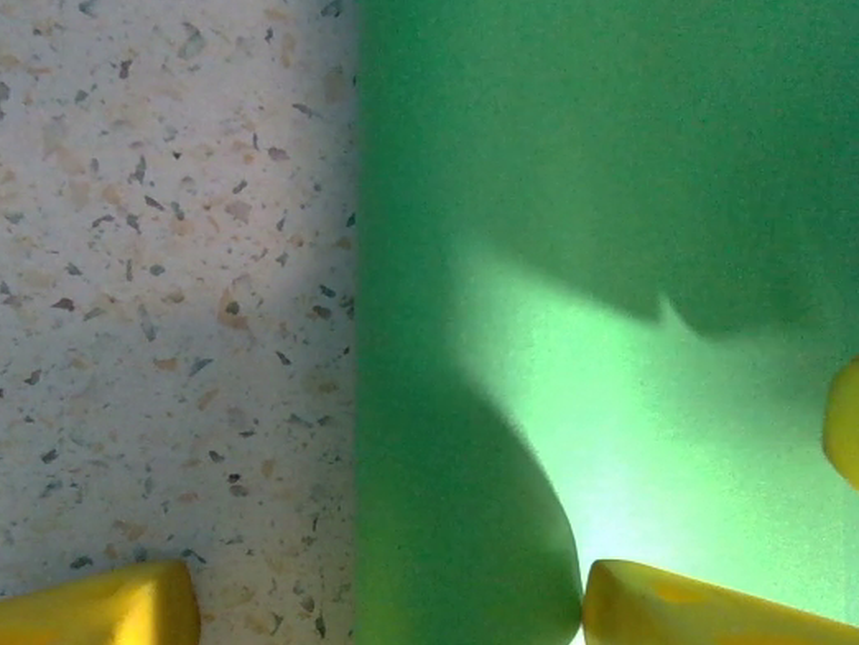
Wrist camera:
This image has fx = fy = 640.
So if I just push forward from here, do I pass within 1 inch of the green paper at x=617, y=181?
nope

